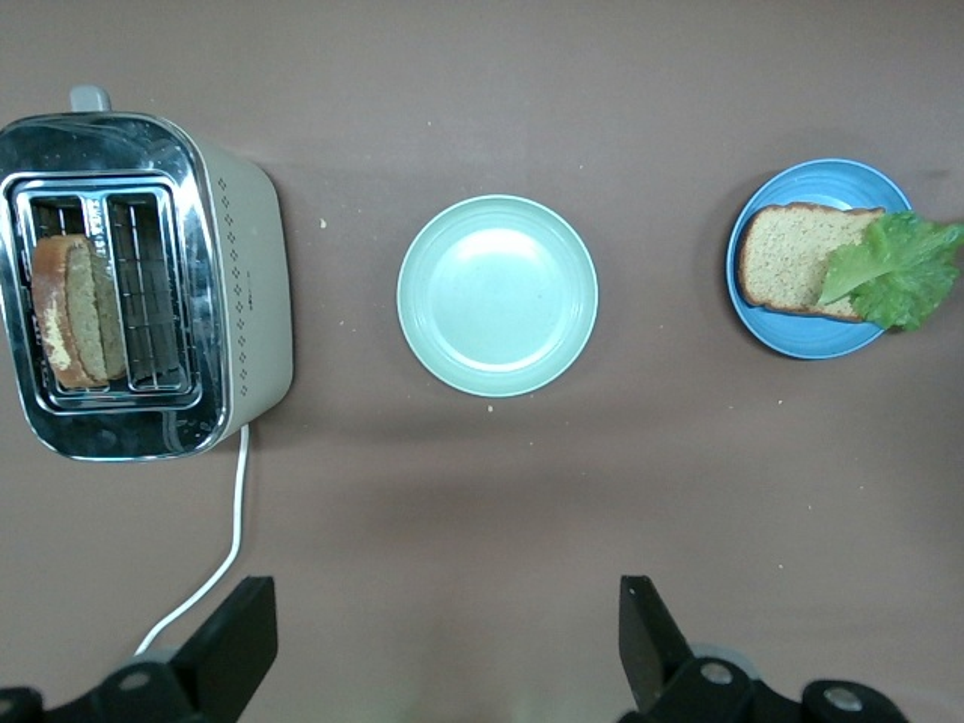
As a diptych made by cutting this image in two, which panel shows the slice near column 71, row 282, right or left? Answer: left
To set a sponge in the opposite half of the image from the slice near column 71, row 282, should the robot put it in the right or left half? Answer: right
